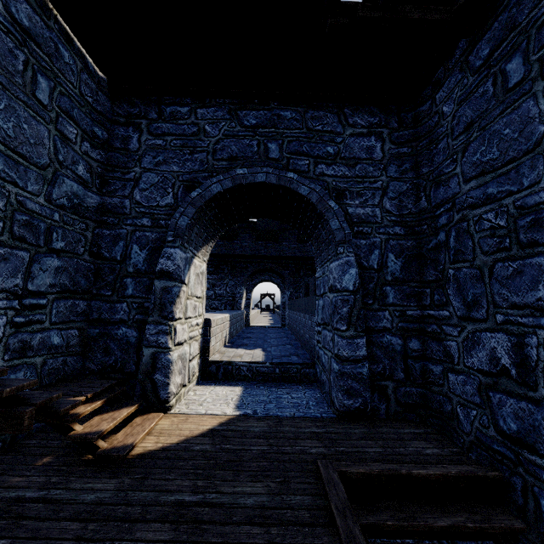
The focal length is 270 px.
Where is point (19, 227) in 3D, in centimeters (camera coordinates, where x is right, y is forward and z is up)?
(-321, 345, 57)

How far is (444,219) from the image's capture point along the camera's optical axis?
174 inches

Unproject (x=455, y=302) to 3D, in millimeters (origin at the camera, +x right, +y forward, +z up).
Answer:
(2762, 4102, -455)

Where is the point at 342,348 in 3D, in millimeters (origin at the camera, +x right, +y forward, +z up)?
(1190, 4559, -1289)

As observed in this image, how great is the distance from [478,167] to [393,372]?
11.3ft

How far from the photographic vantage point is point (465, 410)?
12.5 ft

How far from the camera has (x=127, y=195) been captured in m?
5.07

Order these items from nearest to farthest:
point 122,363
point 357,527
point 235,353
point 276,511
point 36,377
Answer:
point 357,527 < point 276,511 < point 36,377 < point 122,363 < point 235,353

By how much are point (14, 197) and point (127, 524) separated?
3791mm

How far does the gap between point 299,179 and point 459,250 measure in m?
2.85

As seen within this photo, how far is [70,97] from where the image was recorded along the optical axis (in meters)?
4.24

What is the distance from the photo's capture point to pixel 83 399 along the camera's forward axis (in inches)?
136

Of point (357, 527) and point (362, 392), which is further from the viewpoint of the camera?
point (362, 392)

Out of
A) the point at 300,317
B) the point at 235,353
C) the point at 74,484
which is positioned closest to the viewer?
the point at 74,484

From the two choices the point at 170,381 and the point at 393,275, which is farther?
the point at 393,275

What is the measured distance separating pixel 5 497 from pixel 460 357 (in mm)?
5482

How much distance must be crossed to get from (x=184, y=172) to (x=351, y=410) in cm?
512

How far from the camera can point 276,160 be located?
519 cm

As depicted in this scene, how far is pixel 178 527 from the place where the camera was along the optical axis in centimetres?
226

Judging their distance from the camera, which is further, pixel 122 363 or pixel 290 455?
pixel 122 363

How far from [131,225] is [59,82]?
2.25m

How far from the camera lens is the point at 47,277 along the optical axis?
3.91 meters

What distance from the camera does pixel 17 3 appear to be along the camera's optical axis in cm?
333
